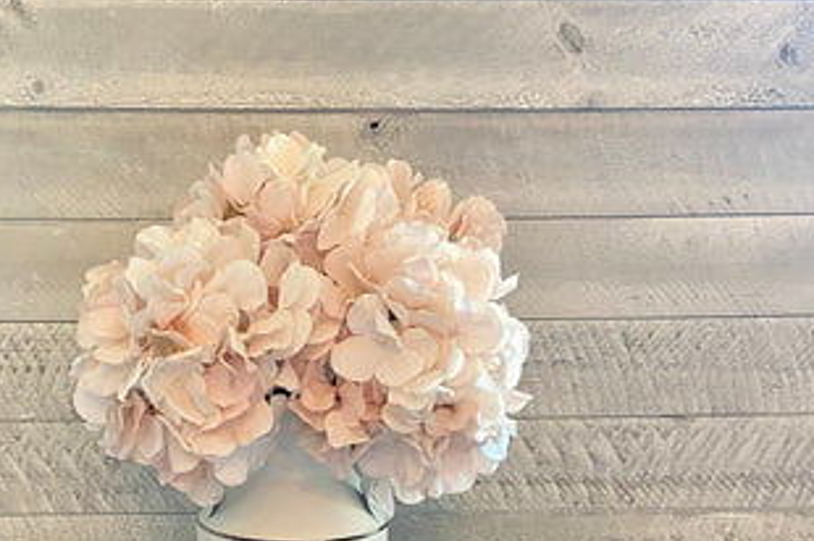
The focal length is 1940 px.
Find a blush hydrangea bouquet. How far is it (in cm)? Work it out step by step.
Pixel: (305, 329)
Edges: (80, 334), (521, 324)
Size in pixels = √((521 - 80)² + (334 - 324)²) = 441 px
True size ≈ 26.0 cm
Depth = focal length × true size / size in pixels = 1940 × 26.0 / 441 = 114.4 cm
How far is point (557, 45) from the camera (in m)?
1.33
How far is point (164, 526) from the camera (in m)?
1.40
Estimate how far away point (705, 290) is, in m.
1.37
